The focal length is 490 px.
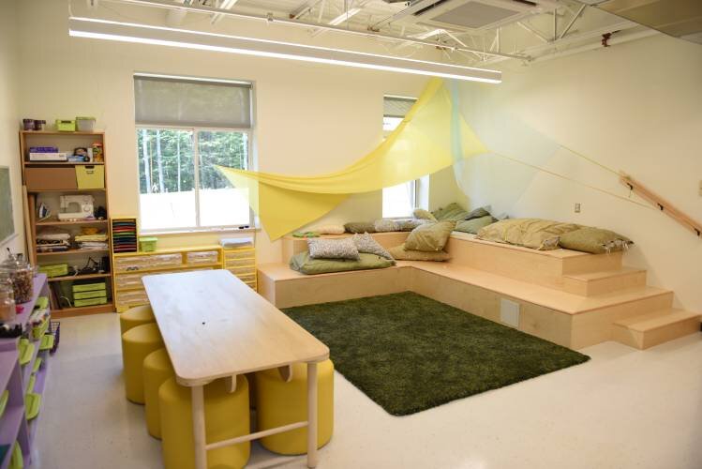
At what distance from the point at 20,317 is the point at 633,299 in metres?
4.62

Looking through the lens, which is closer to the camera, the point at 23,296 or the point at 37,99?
the point at 23,296

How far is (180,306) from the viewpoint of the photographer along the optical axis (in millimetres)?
3066

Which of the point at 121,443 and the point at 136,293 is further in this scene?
the point at 136,293

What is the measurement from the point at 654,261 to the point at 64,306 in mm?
5899

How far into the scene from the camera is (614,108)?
5.06 metres

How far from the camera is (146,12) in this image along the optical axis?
5145mm

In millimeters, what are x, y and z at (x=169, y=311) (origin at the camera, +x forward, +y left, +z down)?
(2949, 1096, 466)

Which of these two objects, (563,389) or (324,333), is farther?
(324,333)

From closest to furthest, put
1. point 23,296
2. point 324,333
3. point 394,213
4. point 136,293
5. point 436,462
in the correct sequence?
point 436,462 < point 23,296 < point 324,333 < point 136,293 < point 394,213

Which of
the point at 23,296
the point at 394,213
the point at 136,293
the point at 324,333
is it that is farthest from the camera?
the point at 394,213

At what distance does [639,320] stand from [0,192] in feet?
17.2

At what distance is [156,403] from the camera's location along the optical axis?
2650mm

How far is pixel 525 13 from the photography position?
3684mm

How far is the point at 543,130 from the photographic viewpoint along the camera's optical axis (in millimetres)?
5836

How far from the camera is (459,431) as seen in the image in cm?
278

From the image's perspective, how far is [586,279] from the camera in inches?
173

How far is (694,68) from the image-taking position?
438 cm

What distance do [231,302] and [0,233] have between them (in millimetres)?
1820

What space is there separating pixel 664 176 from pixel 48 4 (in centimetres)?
617

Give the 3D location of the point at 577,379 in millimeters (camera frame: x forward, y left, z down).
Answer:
(3443, -1597, 1019)

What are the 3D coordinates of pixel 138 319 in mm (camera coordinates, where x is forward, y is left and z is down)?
(3463, 1506, 600)

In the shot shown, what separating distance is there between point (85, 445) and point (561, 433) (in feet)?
8.58
